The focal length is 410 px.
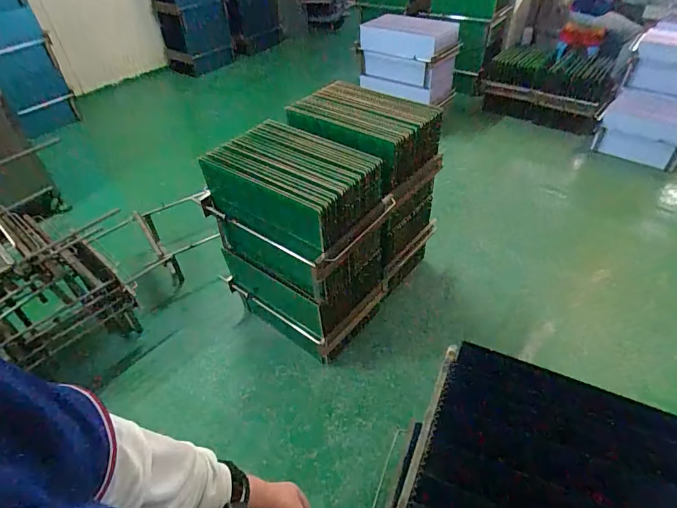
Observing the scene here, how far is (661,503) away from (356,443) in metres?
0.955

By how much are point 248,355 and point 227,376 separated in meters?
0.121

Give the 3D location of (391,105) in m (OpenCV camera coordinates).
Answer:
(0.207, -0.581, 1.625)

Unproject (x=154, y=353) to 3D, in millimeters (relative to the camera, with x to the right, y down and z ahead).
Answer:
(-806, 436, 1816)

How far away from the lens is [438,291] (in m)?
2.066

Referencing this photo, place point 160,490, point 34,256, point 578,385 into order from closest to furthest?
point 160,490, point 578,385, point 34,256

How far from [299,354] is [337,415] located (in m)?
0.300

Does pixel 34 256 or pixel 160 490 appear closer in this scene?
pixel 160 490

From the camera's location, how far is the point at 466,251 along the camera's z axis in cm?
228.6

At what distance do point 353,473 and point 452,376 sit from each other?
0.734 metres

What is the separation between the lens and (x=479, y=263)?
2.226 meters

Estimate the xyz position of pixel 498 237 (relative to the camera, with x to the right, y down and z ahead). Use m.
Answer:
(0.908, -0.094, 2.354)

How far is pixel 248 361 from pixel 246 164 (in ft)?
2.826

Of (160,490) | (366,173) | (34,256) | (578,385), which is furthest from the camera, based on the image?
(34,256)

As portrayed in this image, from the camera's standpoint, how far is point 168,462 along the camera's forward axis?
0.418 m

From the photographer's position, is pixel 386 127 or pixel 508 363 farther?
pixel 386 127

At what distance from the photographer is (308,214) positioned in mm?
1310

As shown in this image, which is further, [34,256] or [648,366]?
[648,366]

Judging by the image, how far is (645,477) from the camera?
77.2cm

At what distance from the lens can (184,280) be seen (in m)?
2.086

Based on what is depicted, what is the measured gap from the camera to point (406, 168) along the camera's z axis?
1575 millimetres

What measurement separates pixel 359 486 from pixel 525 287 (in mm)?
1273

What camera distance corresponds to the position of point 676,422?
2.505 ft
